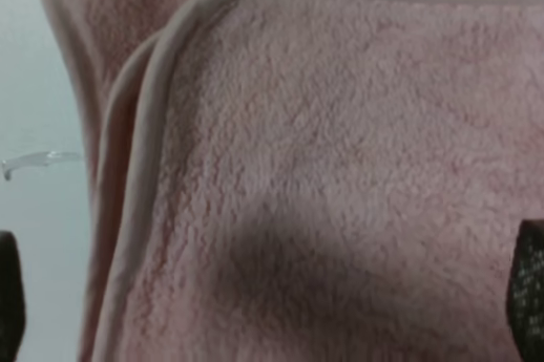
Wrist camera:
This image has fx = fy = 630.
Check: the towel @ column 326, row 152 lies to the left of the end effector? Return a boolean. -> false
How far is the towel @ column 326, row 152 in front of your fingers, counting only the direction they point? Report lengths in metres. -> 0.053m
